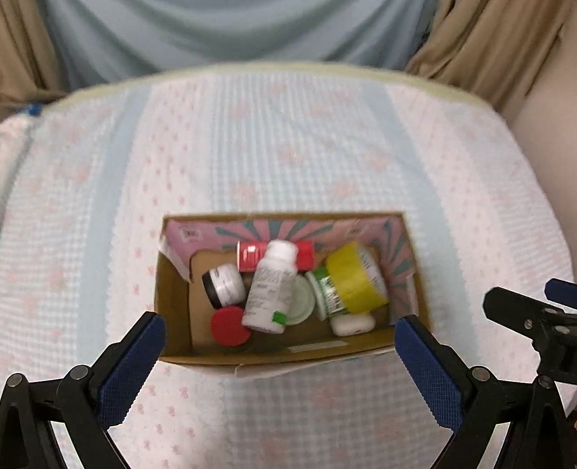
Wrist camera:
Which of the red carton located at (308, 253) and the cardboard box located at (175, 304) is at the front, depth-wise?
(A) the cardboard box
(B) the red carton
(A) the cardboard box
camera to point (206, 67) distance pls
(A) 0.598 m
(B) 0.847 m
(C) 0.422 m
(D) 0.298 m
(A) 0.598 m
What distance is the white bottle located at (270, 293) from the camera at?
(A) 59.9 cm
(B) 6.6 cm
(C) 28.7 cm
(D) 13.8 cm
(C) 28.7 cm
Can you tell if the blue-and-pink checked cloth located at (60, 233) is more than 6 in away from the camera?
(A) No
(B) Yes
(B) Yes
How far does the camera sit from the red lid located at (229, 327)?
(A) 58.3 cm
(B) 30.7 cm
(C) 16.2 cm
(B) 30.7 cm
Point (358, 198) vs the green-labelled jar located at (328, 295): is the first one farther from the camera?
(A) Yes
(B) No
(A) Yes
